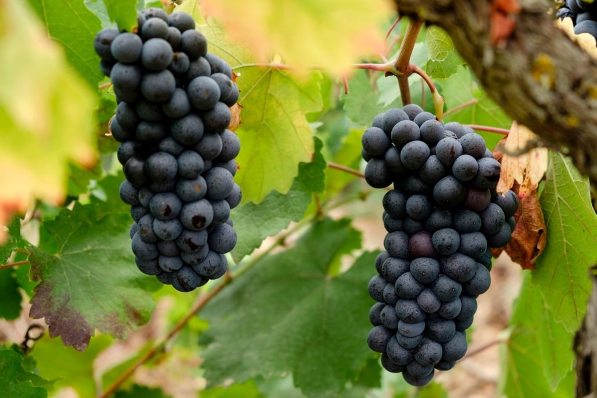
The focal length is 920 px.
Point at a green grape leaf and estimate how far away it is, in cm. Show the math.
Location: (89, 273)
Edge pixels: (86, 346), (102, 181)
Span in the image = sqrt((102 - 86)^2 + (346 - 181)^2) = 166 px
True span ≈ 8.9 cm
Depth = focal length * true span / span in the image = 920 * 8.9 / 166 = 49.3 cm
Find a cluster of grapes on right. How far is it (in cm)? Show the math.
Location: (431, 238)
Edge pixels: (424, 383), (433, 116)
Span in the image = sqrt((433 - 424)^2 + (383 - 116)^2) = 267 px
True span ≈ 12.4 cm
Depth = focal length * true span / span in the image = 920 * 12.4 / 267 = 42.7 cm
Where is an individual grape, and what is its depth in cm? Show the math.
Location: (457, 267)
Edge pixels: (439, 263), (474, 271)
Span in the image = sqrt((474 - 439)^2 + (271 - 263)^2) = 36 px
True span ≈ 1.7 cm
Depth = focal length * true span / span in the image = 920 * 1.7 / 36 = 43.4 cm
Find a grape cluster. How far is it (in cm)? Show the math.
Location: (173, 146)
Edge pixels: (154, 7), (192, 289)
Span in the image = sqrt((192 - 154)^2 + (289 - 7)^2) = 285 px
True span ≈ 11.9 cm
Depth = focal length * true span / span in the image = 920 * 11.9 / 285 = 38.4 cm
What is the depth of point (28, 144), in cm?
27.8
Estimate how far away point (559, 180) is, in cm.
45.5
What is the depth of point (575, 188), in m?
0.445
